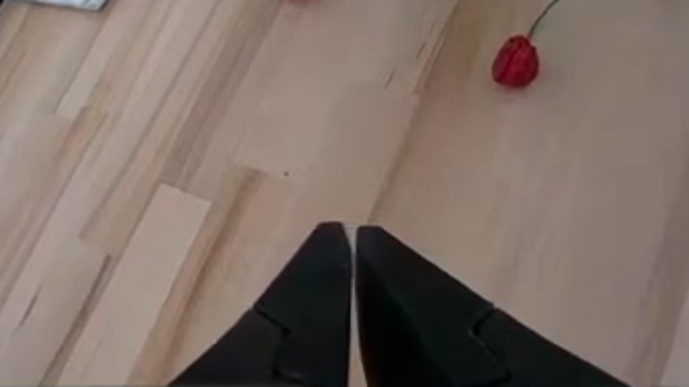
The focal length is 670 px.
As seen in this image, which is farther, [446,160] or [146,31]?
[146,31]

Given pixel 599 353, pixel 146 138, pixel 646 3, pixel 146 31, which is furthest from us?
pixel 146 31

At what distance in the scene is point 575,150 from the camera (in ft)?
1.046

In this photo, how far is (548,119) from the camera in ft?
1.077

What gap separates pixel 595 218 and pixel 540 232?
0.96 inches

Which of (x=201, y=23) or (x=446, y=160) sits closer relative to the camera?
(x=446, y=160)

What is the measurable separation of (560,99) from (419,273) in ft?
0.873

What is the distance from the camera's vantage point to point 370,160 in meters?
0.354

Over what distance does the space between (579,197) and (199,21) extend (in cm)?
26.6

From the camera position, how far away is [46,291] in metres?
0.397

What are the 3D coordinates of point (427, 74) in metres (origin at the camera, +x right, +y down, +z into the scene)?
(0.044, -0.065, 0.360)

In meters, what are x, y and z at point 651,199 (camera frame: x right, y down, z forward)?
(0.133, 0.002, 0.300)

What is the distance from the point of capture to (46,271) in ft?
1.321

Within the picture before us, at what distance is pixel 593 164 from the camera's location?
314mm

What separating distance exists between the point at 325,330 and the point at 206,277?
30.2cm

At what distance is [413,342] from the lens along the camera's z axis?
75mm

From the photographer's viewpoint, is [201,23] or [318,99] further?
[201,23]

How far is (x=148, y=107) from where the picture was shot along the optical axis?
0.423m

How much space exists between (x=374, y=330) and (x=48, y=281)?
1.182 ft

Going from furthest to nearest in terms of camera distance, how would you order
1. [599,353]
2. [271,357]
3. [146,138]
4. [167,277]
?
[146,138] → [167,277] → [599,353] → [271,357]

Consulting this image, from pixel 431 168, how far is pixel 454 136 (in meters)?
0.021

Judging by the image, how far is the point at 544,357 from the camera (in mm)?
67

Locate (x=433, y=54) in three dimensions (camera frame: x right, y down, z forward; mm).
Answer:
(48, -76, 363)
